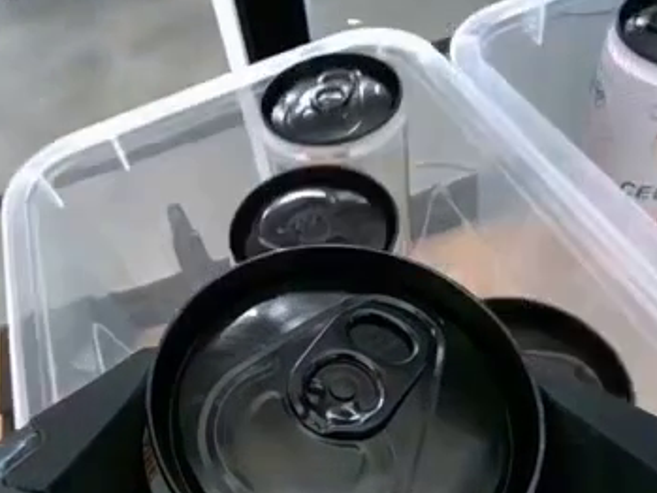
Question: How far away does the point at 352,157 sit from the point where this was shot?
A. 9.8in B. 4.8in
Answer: A.

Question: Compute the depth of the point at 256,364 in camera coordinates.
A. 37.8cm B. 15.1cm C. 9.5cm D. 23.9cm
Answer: C.

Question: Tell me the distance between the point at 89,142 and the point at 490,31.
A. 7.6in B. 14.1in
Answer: A.

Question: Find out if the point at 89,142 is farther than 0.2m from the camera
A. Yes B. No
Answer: A.

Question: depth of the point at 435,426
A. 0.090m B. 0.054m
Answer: A.

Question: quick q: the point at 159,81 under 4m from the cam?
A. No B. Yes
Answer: B.

